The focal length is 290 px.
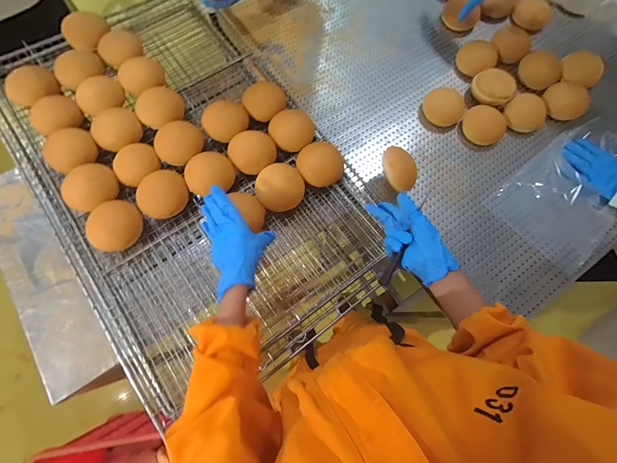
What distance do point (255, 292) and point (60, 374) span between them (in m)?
0.388

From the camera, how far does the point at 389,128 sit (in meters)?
0.720

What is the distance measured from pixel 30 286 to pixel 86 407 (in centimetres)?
103.2

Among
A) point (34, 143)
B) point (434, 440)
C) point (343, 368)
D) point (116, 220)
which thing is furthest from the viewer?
point (34, 143)

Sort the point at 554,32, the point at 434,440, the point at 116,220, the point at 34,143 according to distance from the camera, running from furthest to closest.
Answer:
the point at 554,32, the point at 34,143, the point at 116,220, the point at 434,440

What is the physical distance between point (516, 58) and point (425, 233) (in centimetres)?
67.2

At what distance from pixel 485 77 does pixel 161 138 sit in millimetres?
784

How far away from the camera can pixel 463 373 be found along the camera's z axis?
0.948ft

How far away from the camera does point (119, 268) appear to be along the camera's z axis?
1.850ft

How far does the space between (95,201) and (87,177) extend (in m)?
0.049

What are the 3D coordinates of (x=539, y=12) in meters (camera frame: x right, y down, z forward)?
(0.651, -0.617, 0.811)

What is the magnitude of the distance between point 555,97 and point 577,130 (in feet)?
0.321

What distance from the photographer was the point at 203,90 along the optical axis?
2.274ft

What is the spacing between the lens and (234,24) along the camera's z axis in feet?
2.526

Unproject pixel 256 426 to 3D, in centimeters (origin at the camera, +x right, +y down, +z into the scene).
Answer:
(-6.7, 25.2, 37.1)

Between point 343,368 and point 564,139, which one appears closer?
point 343,368

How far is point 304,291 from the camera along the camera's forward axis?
57.4 cm

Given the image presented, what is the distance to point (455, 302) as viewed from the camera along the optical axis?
1.336 feet

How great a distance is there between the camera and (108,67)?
26.44 inches

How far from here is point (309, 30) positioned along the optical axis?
0.798 metres

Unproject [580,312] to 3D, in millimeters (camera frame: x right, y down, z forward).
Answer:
(1050, 313, 1108)

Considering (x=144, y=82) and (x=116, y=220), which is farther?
(x=144, y=82)

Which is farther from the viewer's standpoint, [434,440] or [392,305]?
[392,305]
